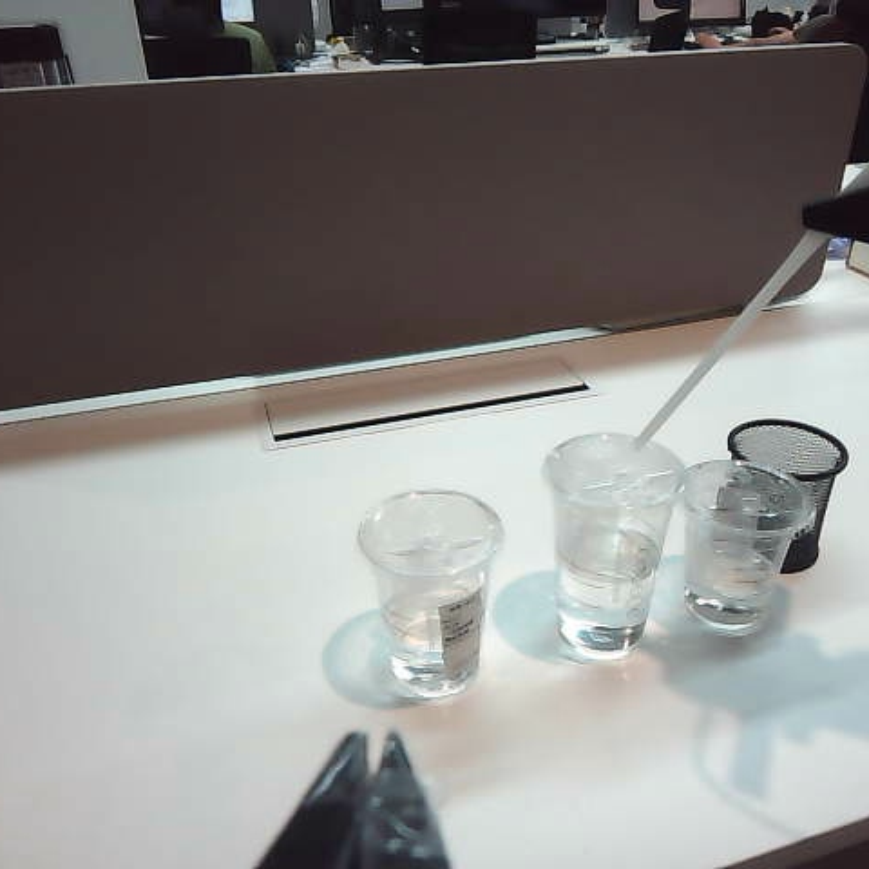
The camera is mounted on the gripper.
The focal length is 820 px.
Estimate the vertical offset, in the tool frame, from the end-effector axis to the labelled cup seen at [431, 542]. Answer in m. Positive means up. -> -0.237
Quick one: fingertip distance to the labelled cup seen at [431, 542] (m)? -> 0.436
